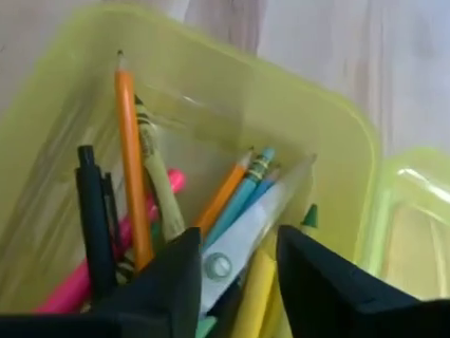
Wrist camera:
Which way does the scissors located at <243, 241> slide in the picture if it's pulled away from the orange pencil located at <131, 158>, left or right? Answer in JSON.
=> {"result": "right"}
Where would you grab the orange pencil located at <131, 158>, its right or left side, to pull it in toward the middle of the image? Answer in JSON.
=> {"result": "right"}
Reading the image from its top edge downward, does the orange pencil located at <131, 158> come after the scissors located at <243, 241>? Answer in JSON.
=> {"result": "no"}
